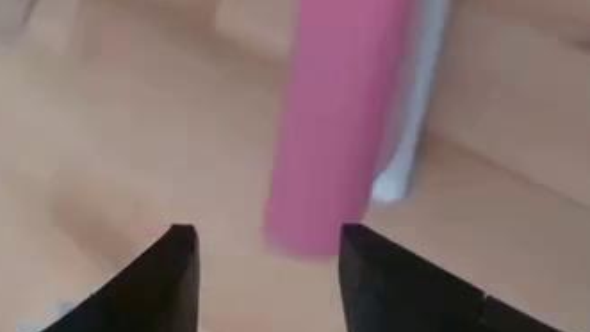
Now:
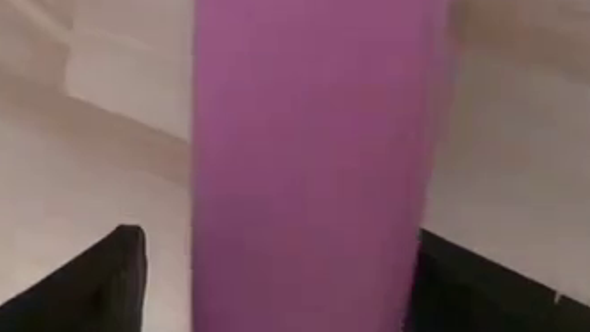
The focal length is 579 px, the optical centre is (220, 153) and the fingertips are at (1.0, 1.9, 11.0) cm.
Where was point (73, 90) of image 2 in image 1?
[219, 24]
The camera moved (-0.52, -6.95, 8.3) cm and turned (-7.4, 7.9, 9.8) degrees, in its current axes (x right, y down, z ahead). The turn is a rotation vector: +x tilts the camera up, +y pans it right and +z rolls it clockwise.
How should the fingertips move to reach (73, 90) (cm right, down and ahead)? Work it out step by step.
Match in image 1: (219, 24)
Lens distortion: small
With the camera's turn undone = (219, 24) rotated by (7.4, -7.9, -9.8) degrees = (107, -50)
Parallax in y = -50 - 90 = -140 px
Pixels from centre = -50 - 153 = -203 px
Depth = (focal length · move down - pixels from centre · move ahead) / parallax = (579 · (-6.95) - (-203) · 8.3) / (-140) = (-4024.05 - (-1684.9)) / (-140) = -2339.15 / (-140) = 16.7 cm
Right of the camera = (x - centre x) · depth / focal length = (73 - 220) · 16.7 / 579 = -4.2 cm
Down from the camera = (y - centre y) · depth / focal length = (90 - 153) · 16.7 / 579 = -1.8 cm
Offset = (right, down, depth) - fingertips = (-4.2, -1.8, 16.7) - (1.0, 1.9, 11.0) = (-5.2, -3.7, 5.7) cm
If I closed now, would that point be between the fingertips? no
